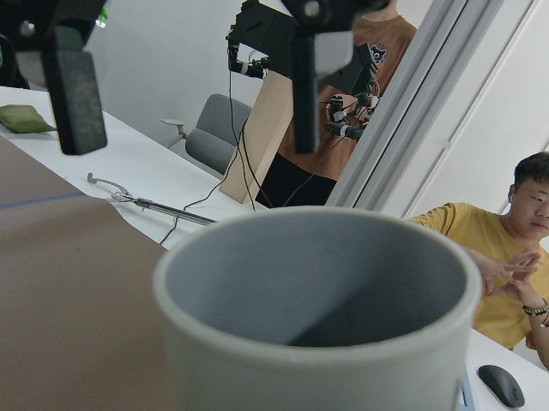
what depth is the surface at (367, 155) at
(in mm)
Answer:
449 millimetres
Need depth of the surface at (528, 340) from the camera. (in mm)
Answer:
1270 millimetres
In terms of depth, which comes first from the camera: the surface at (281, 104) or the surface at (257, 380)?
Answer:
the surface at (257, 380)
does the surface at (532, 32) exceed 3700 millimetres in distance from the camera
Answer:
no
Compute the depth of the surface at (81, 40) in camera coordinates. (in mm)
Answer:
223 millimetres
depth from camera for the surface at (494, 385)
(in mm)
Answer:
850 millimetres
